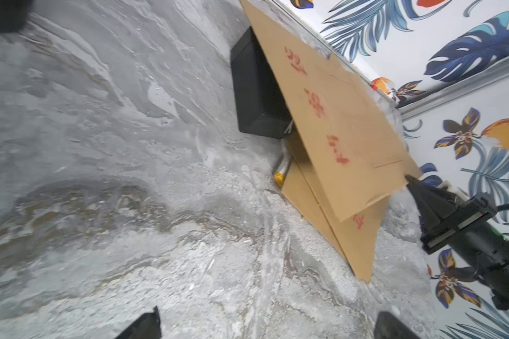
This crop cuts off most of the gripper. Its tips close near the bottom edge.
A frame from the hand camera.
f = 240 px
In the gripper's forward direction, the gap from the tips to the small black box near (264, 118) measures 8.1 inches.
In the wrist camera frame, the gripper points at the small black box near (264, 118) by going up.
